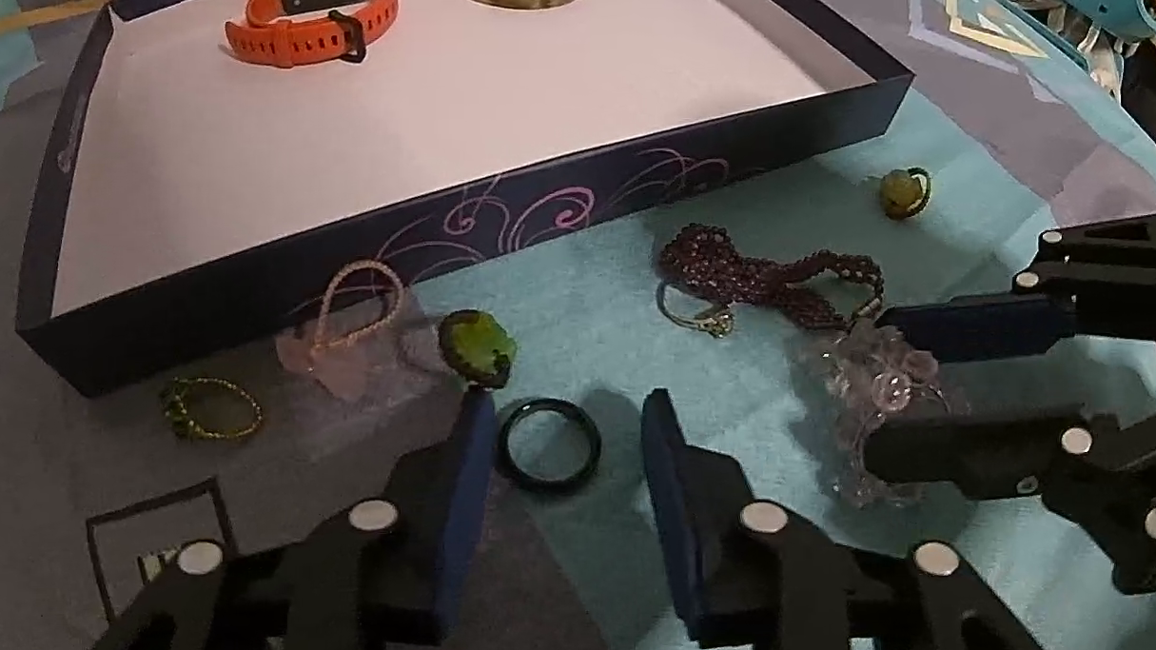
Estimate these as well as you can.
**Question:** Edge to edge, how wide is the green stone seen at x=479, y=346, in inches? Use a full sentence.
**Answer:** The green stone seen at x=479, y=346 is roughly 0.9 in across.

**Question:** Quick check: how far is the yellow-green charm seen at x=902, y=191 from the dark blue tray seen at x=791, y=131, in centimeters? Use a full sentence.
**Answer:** Measured point to point, the yellow-green charm seen at x=902, y=191 and the dark blue tray seen at x=791, y=131 are 5.0 cm apart.

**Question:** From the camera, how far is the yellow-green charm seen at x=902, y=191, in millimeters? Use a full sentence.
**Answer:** The estimated depth of the yellow-green charm seen at x=902, y=191 from the camera is 183 mm.

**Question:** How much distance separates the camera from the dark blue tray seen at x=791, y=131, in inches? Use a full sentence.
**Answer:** From the lens, the dark blue tray seen at x=791, y=131 is about 7.0 in away.

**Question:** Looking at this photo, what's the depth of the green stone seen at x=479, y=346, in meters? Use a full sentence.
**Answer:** The distance from the camera to the green stone seen at x=479, y=346 is 0.133 m.

